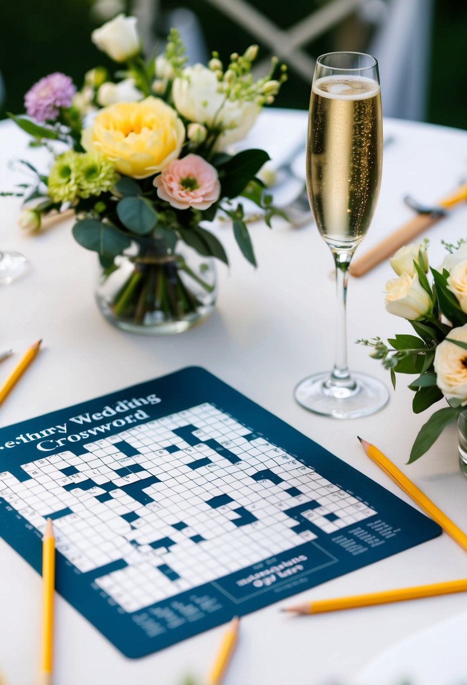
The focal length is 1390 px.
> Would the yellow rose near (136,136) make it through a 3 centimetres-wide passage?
No.
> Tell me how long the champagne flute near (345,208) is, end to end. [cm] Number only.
22.8
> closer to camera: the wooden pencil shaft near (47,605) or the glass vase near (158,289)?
wooden pencil shaft
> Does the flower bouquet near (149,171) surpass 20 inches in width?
No.
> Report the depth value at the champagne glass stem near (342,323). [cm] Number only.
92.3
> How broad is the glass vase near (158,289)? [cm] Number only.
8.7
